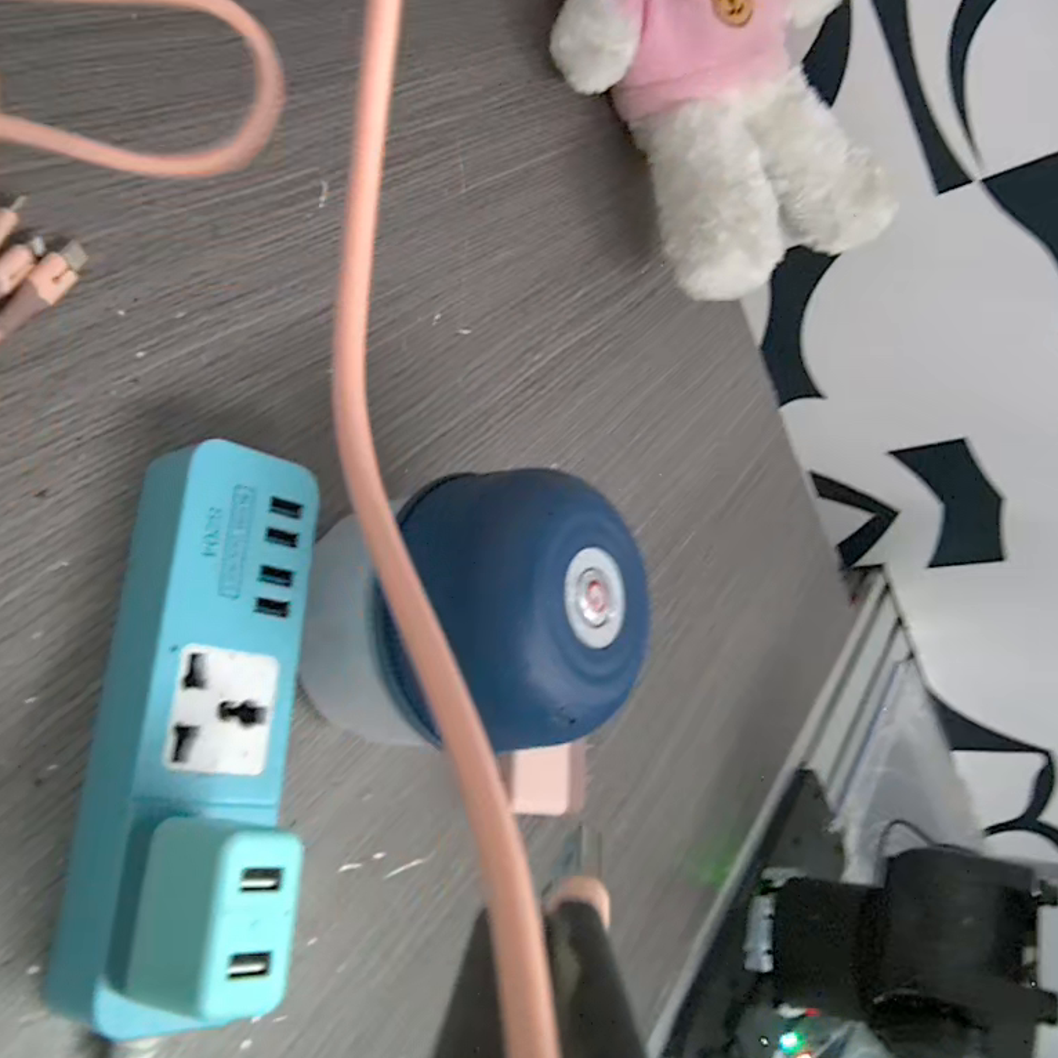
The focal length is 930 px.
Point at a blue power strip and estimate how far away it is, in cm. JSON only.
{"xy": [187, 866], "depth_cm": 23.0}
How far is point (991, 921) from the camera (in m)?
0.425
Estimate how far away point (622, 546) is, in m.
0.308
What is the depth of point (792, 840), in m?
0.557
